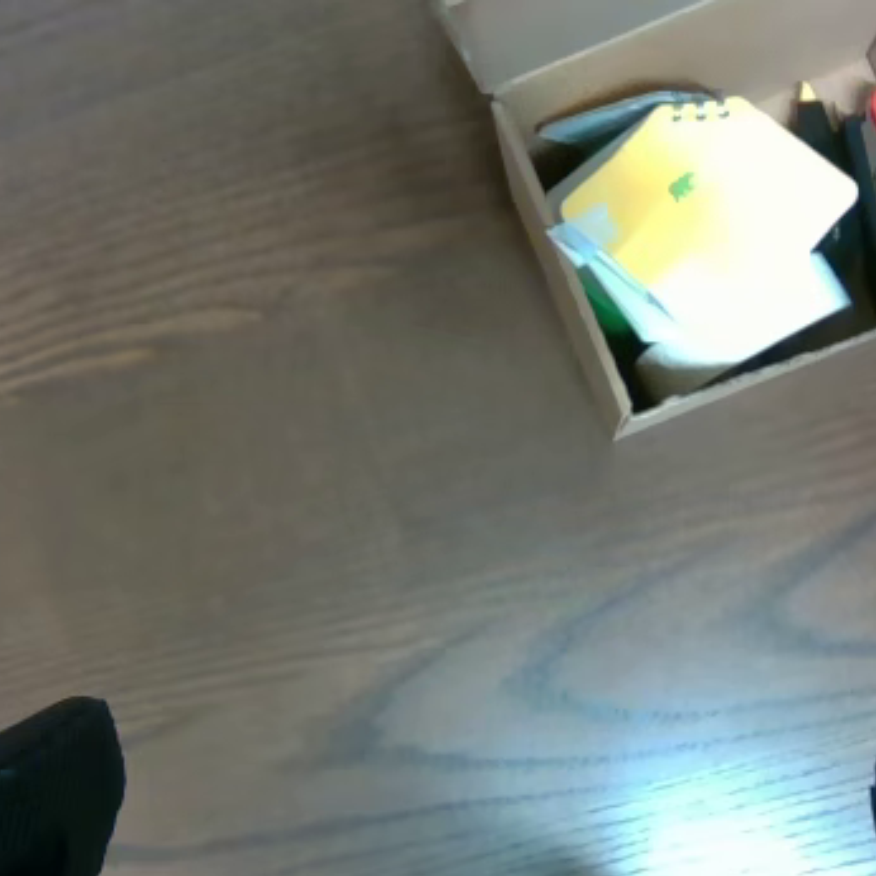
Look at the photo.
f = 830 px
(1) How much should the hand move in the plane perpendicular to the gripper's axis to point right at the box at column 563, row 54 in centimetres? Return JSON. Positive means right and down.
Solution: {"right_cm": 2.8, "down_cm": -7.3}
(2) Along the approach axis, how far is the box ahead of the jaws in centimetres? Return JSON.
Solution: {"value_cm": 28.0}
